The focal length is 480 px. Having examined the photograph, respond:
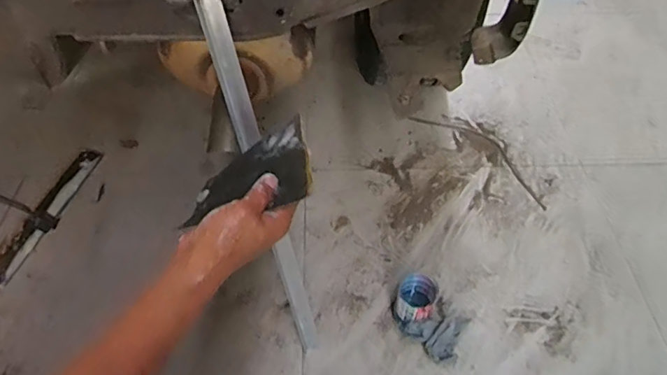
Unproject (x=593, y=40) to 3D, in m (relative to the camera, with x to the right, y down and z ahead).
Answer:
(0.683, -0.387, 1.267)

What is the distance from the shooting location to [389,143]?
1073 mm

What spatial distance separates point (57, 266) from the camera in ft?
2.850

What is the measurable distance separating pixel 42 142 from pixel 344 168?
66.3cm

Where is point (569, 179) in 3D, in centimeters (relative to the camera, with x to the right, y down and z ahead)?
(48.8, -1.7, 99.8)

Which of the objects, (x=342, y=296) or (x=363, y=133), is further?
(x=363, y=133)

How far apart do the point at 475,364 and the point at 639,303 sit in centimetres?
30.8

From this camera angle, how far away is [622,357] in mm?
752

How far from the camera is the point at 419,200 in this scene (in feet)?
3.182

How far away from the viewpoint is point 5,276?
855mm

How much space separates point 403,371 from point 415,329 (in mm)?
68

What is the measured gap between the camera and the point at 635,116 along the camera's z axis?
1.084 m

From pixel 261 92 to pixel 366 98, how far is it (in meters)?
0.459

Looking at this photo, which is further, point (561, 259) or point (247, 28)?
point (561, 259)

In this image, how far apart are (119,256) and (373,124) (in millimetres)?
592

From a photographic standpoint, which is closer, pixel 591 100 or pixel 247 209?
pixel 247 209

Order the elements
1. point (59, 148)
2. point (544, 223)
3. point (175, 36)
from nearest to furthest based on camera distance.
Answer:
1. point (175, 36)
2. point (544, 223)
3. point (59, 148)

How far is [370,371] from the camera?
767 millimetres

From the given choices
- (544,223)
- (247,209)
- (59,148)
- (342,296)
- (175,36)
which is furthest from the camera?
(59,148)

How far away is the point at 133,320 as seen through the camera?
392mm

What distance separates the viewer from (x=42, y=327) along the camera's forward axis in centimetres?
79.3

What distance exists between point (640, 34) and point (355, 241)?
3.246 ft

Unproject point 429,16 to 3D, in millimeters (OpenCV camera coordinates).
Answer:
(155, -275, 775)
